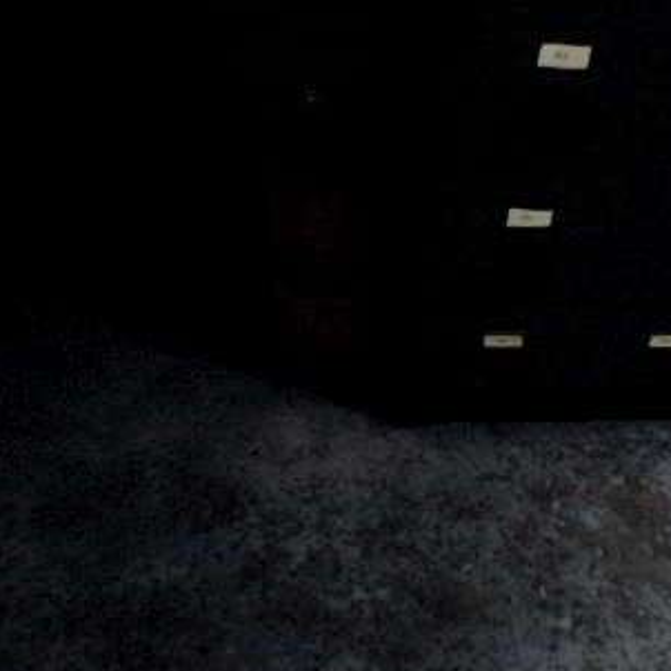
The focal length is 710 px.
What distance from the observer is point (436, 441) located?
1694 millimetres

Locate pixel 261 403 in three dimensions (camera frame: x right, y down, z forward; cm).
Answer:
(-17, 17, 179)

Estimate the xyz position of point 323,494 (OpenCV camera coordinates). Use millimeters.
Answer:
(-16, 352, 1574)

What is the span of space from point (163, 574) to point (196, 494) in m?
0.19

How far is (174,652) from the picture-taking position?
131 centimetres

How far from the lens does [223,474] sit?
1.62m

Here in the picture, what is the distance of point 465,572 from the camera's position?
142 centimetres

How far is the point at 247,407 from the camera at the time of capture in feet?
5.84

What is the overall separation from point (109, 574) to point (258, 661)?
35 centimetres

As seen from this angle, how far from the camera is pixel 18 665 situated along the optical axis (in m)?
1.30

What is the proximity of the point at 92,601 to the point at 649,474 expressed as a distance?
1.23m

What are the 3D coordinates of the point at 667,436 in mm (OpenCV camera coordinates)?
(846, 261, 1705)

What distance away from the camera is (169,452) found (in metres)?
1.67

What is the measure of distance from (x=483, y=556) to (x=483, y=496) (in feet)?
0.51

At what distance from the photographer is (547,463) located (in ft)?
5.38

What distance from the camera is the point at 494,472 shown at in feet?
5.31
